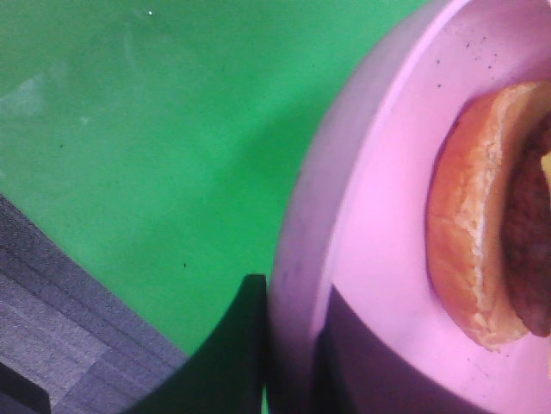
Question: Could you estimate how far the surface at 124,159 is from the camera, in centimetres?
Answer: The camera is 25.1 cm from the surface at 124,159.

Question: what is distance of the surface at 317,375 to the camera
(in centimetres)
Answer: Close to 7.6 cm.

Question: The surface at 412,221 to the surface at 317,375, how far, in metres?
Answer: Around 0.087 m.

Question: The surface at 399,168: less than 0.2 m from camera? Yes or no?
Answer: Yes.

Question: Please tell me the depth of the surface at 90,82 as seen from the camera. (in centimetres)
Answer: Approximately 23.6 cm.

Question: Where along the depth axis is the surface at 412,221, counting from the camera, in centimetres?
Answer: It's about 15.0 cm away.

